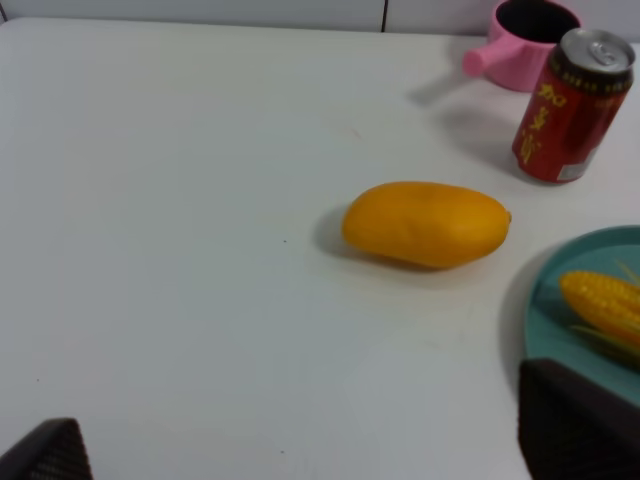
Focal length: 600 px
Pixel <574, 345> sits 43 cm from the camera.
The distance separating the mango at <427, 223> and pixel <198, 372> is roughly 19 cm.
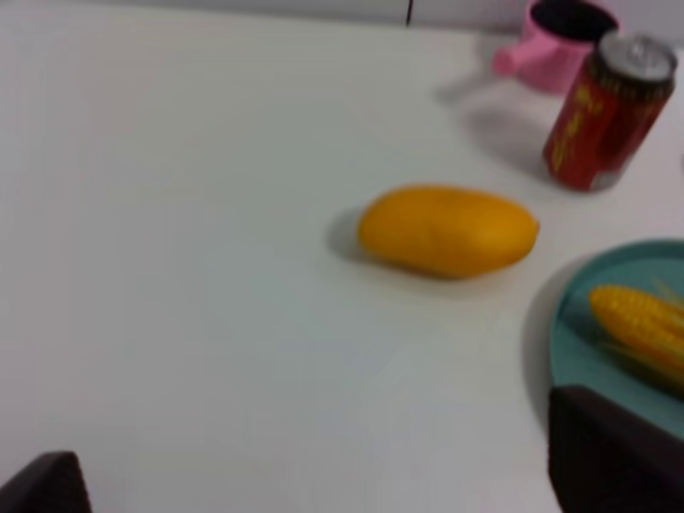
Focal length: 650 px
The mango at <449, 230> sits 43 cm from the camera.
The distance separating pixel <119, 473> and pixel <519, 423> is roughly 24 cm.
